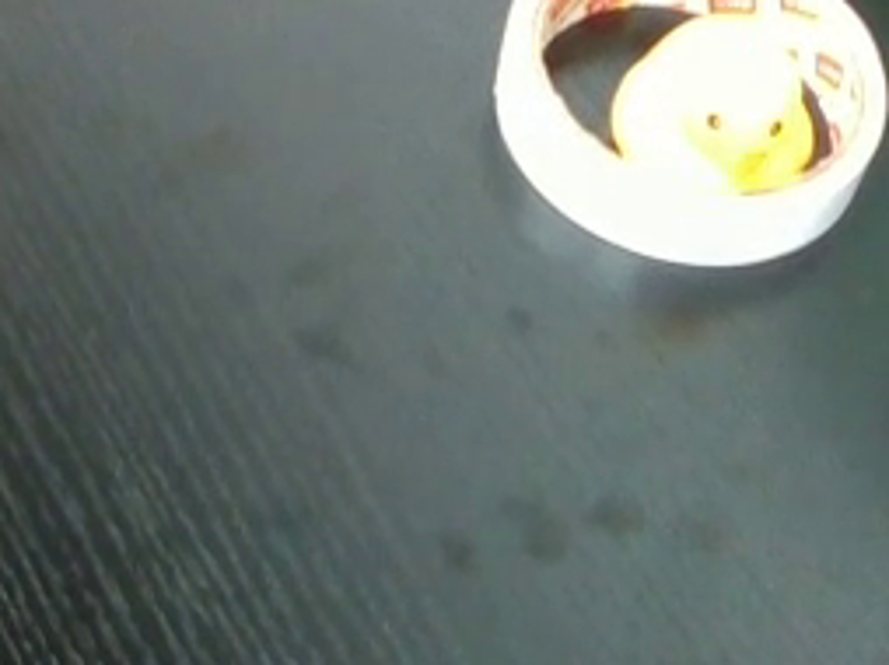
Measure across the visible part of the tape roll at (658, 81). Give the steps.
True size: about 9.1 cm
Edges: (513, 8), (860, 182)
Size in pixels = sqrt((860 - 513)^2 + (182 - 8)^2) = 388 px
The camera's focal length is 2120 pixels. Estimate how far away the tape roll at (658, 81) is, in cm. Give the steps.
Distance from the camera = focal length * true size / size in pixels = 2120 * 9.1 / 388 = 49.7 cm
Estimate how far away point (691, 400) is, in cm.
48.2
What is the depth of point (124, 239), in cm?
47.1
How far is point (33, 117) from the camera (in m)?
0.483
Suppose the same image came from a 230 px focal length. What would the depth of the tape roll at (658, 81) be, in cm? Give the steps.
Distance from the camera = focal length * true size / size in pixels = 230 * 9.1 / 388 = 5.4 cm
